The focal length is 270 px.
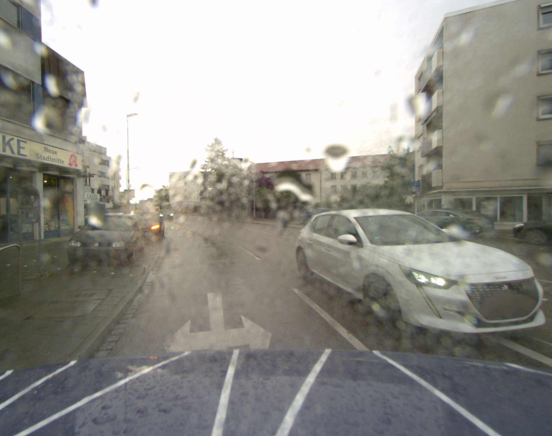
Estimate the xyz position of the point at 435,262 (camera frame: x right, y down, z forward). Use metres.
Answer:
(1.93, 0.55, 3.72)

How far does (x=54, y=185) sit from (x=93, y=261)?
996cm

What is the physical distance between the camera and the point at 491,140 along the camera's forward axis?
1961 cm

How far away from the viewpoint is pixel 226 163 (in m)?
53.6

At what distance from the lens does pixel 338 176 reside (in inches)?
2207

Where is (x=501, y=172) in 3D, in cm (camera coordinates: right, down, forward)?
(1402, -291, 1957)

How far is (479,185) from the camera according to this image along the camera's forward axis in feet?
65.4

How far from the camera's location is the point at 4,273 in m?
5.90

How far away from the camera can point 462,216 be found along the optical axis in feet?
47.9

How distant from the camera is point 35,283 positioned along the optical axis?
201 inches

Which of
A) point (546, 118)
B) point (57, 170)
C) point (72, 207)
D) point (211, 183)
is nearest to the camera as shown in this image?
point (57, 170)

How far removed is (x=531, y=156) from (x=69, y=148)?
2678 cm

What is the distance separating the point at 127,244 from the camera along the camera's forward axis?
701 cm

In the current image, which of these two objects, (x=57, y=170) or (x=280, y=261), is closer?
(x=280, y=261)

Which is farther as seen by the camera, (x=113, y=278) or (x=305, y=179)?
(x=305, y=179)

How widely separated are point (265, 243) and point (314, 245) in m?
7.07

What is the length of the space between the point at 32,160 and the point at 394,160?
123ft

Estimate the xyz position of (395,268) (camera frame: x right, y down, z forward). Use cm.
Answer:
(139, 60, 354)

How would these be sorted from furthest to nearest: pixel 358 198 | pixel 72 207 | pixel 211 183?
pixel 211 183
pixel 358 198
pixel 72 207

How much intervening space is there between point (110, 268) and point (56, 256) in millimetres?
2786

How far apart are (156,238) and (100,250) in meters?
6.25

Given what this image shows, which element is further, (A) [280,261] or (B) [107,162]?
(B) [107,162]

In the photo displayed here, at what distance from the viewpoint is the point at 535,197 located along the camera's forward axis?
1987 centimetres
